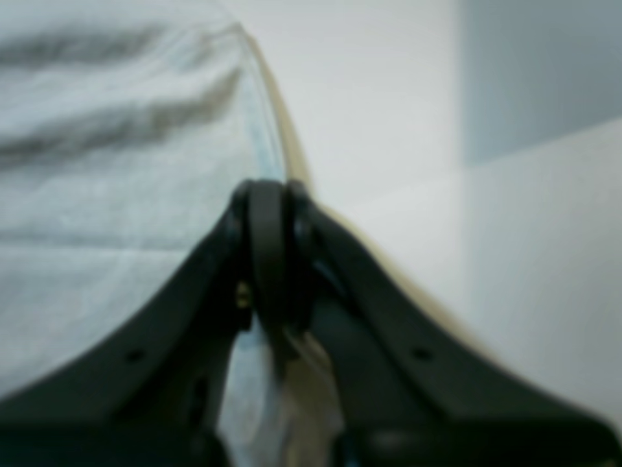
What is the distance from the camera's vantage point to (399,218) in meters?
0.120

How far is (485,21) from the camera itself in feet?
0.432

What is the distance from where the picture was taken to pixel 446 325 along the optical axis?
0.383ft

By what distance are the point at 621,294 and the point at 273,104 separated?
0.129 meters

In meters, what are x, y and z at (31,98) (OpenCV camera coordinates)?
(-0.103, -0.050, 0.121)

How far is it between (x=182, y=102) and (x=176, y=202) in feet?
0.113

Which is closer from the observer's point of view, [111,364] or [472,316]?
[111,364]

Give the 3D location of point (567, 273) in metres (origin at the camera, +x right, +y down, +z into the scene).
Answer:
(0.082, 0.013, 0.121)

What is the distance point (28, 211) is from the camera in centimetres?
11.7

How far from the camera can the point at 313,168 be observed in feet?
0.398

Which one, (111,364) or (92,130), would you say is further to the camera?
(92,130)

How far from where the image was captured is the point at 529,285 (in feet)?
0.393

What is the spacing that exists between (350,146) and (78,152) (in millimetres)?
96

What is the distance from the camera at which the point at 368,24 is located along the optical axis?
0.129 meters

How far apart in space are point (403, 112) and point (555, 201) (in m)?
0.058

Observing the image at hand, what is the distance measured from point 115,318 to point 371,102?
11.4 cm

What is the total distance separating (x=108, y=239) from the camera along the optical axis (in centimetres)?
11.5

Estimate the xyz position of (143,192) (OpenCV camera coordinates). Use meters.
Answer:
(-0.057, -0.014, 0.116)

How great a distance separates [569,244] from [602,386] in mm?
45

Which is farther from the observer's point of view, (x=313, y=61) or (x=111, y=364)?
(x=313, y=61)

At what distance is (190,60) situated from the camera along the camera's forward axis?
0.393 ft
